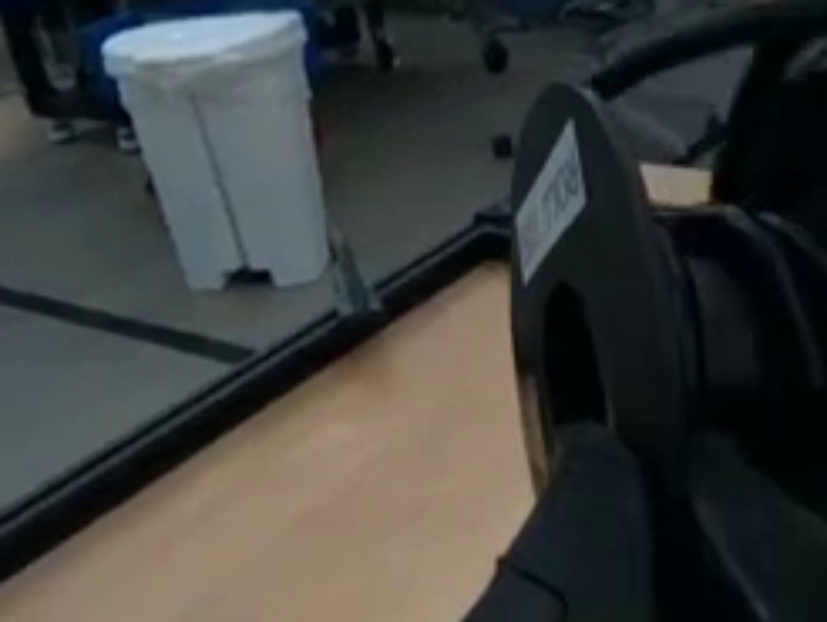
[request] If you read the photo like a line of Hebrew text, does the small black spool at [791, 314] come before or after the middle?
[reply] before
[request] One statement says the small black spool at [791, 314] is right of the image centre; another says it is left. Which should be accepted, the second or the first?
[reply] the first
